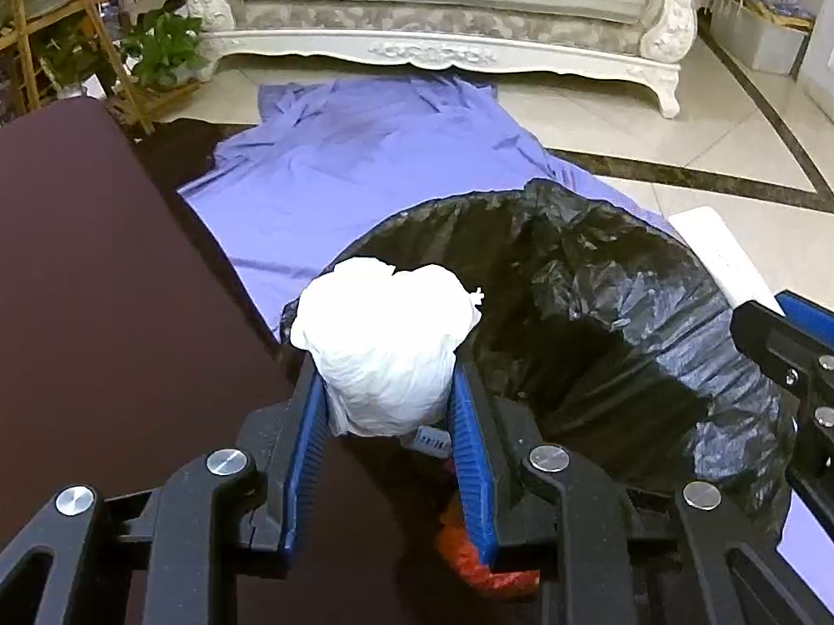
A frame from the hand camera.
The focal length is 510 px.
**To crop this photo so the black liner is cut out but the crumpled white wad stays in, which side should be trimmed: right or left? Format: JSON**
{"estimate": "right"}

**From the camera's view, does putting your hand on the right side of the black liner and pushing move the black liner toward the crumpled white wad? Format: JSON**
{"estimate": "yes"}

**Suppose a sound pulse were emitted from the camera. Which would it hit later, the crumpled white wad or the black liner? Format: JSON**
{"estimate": "the black liner"}

